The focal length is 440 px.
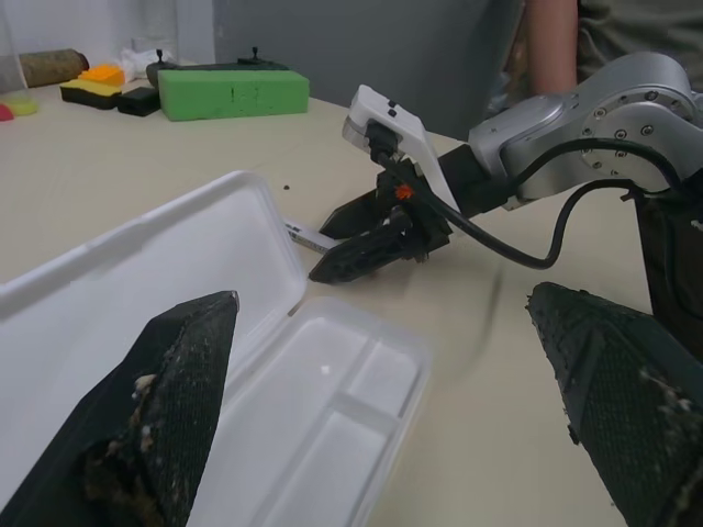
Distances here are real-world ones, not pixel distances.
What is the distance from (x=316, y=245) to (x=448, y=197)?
115 millimetres

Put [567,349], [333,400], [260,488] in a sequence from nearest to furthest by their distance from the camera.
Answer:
[567,349], [260,488], [333,400]

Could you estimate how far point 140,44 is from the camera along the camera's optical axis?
0.685 metres

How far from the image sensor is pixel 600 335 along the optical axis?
0.246 ft

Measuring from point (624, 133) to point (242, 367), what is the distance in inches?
9.62

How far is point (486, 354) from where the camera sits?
275 mm

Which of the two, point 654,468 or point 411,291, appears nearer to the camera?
point 654,468

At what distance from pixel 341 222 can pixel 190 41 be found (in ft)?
2.233

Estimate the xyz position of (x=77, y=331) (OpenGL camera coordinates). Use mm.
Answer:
(-106, -26, -166)

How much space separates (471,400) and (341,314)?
0.311 feet

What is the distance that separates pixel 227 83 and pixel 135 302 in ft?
1.486

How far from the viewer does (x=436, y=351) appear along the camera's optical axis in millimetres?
271

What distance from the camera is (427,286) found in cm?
32.3

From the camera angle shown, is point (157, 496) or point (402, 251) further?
point (402, 251)

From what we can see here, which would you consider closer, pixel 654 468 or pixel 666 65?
pixel 654 468

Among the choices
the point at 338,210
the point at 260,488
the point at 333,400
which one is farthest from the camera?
the point at 338,210

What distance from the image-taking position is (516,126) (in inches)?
10.38

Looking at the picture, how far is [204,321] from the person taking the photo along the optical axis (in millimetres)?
82

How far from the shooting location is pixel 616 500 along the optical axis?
0.232 ft

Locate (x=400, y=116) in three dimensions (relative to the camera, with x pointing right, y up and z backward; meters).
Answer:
(0.029, 0.089, -0.259)

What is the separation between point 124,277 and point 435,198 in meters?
0.172

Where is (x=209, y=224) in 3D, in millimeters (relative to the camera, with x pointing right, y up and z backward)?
(-74, 21, -226)

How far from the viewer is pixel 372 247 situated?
0.291 m
